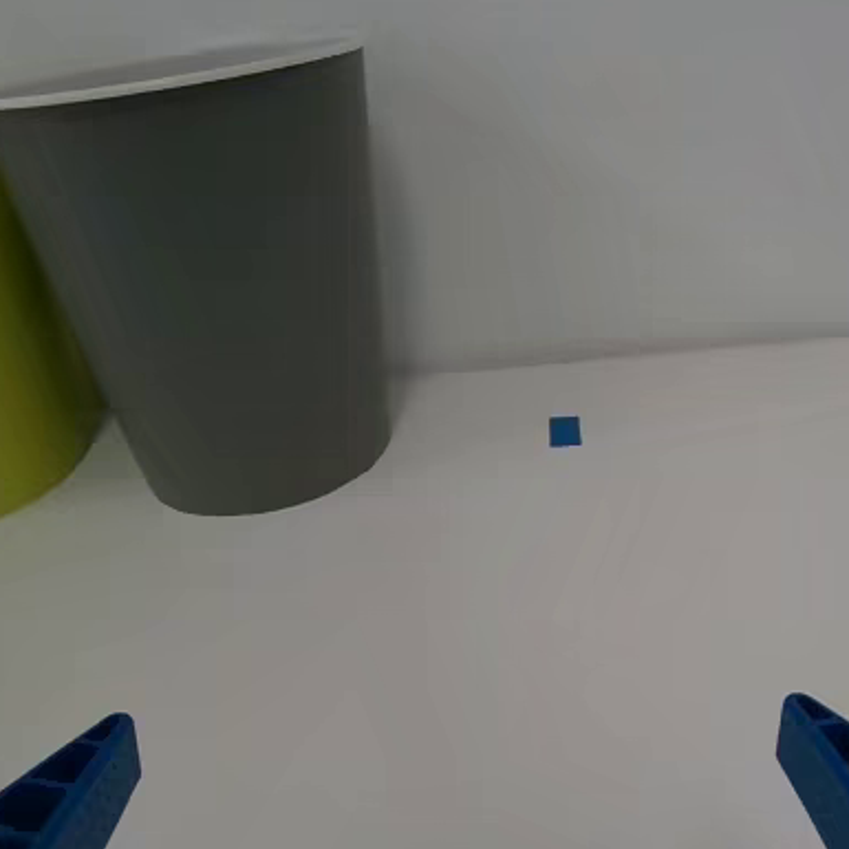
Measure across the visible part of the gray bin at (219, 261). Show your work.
Real span ≈ 28.2 cm
Edge pixels: (157, 64), (234, 512)
Apparent span = √((234 − 157)² + (512 − 64)²) = 455 px
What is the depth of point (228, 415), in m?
0.460
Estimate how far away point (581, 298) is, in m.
0.606
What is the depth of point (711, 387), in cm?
56.7
